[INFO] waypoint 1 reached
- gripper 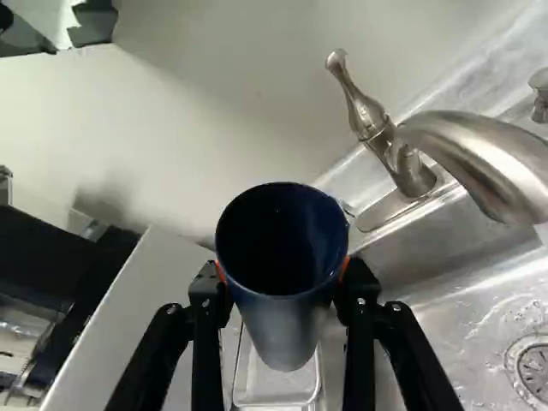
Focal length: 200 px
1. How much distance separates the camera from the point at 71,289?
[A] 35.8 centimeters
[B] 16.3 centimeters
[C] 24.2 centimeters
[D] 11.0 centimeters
A
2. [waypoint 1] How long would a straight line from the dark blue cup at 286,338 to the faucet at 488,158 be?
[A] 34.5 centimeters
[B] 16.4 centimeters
B
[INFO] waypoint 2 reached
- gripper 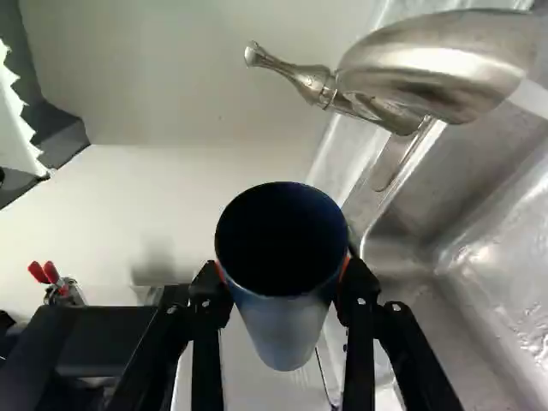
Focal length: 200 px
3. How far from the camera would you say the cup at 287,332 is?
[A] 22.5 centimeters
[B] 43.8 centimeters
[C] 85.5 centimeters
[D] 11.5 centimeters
D
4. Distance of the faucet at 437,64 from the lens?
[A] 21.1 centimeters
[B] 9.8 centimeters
B
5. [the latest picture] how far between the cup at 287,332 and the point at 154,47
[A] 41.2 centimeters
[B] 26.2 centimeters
A
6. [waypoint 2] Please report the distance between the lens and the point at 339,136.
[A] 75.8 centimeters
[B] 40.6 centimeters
B
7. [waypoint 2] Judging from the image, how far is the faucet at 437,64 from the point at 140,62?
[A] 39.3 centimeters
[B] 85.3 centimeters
A
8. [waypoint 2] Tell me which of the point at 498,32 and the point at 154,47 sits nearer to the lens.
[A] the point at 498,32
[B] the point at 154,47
A
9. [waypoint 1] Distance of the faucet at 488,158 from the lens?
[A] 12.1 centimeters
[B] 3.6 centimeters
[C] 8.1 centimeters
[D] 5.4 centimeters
A
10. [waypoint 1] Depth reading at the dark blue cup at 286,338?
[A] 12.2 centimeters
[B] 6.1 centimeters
A
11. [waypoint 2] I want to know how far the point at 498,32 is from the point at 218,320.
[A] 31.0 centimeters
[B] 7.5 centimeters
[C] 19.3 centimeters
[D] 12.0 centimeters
C
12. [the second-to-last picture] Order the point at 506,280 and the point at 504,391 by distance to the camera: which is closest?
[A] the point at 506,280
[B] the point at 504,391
B
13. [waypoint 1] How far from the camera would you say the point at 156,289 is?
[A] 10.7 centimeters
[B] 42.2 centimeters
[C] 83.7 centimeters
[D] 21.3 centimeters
B
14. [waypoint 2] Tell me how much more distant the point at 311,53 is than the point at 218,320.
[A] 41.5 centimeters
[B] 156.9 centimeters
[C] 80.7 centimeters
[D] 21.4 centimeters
D
